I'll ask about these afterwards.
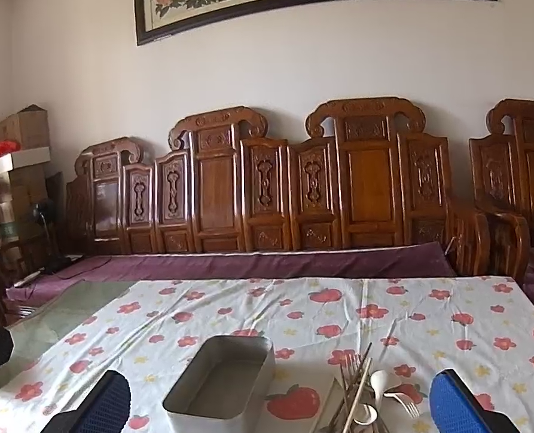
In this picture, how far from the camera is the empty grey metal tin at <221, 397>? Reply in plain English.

It's about 1.7 ft away.

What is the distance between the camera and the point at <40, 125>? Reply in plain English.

It's about 6.7 ft away.

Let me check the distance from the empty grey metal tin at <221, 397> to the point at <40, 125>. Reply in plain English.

The distance is about 7.5 ft.

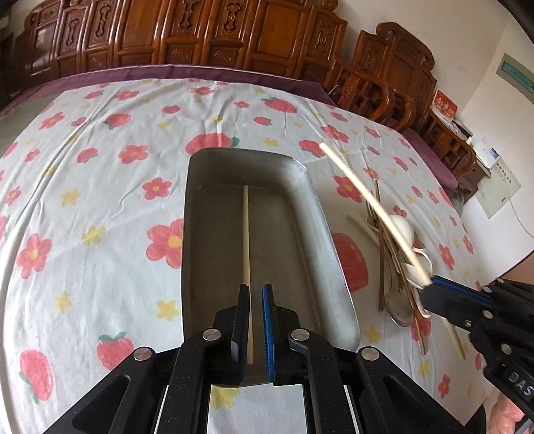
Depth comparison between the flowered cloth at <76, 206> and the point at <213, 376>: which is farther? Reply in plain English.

Farther: the flowered cloth at <76, 206>

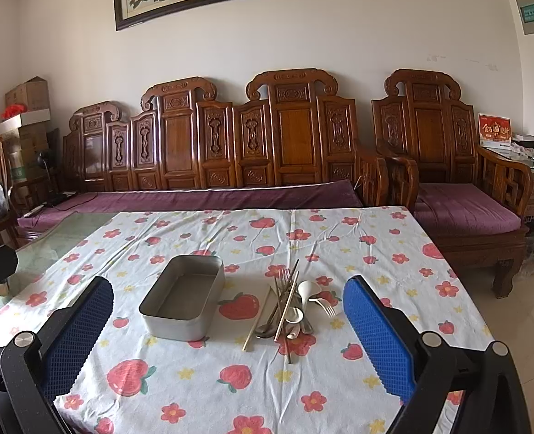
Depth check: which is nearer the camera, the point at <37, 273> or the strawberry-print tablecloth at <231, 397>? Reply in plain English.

I'd say the strawberry-print tablecloth at <231, 397>.

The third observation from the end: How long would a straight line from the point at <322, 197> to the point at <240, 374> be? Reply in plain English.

My estimate is 3.6 ft.

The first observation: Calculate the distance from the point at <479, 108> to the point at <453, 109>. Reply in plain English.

It comes to 0.4 ft.

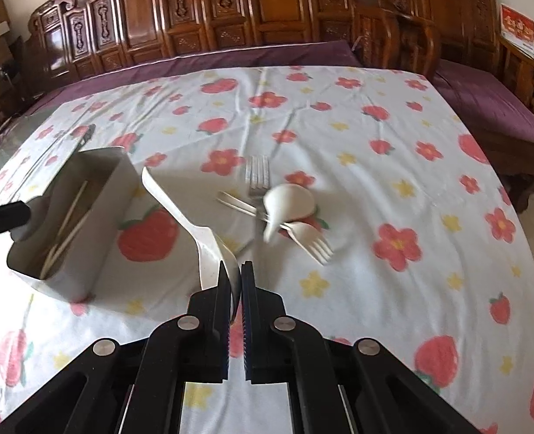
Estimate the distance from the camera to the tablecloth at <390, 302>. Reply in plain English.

Around 0.7 ft.

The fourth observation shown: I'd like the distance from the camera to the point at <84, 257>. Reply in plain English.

0.8 ft, roughly.

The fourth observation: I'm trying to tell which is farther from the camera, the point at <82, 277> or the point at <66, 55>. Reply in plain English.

The point at <66, 55> is further.

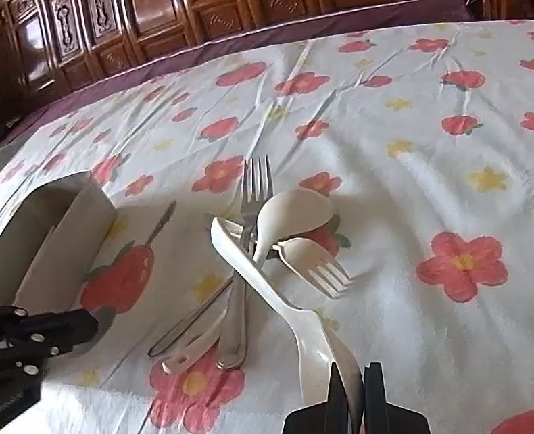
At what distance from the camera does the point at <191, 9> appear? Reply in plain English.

Its depth is about 4.3 ft.

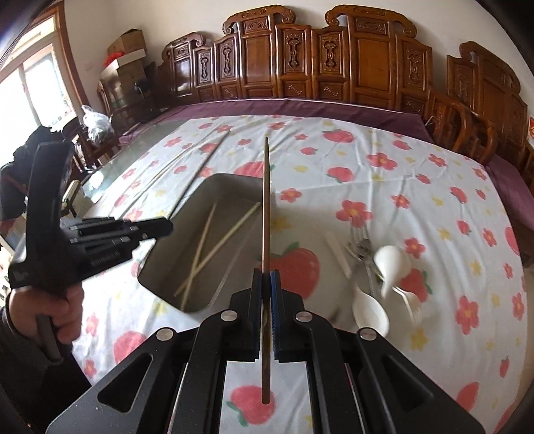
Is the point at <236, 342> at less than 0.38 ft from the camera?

yes

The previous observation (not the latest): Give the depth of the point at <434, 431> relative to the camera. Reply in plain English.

Estimated at 0.5 ft.

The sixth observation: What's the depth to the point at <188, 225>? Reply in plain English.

It's 1.0 ft away.

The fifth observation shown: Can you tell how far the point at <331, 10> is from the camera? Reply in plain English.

3.8 ft, roughly.

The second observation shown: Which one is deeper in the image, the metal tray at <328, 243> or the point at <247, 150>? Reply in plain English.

That's the point at <247, 150>.

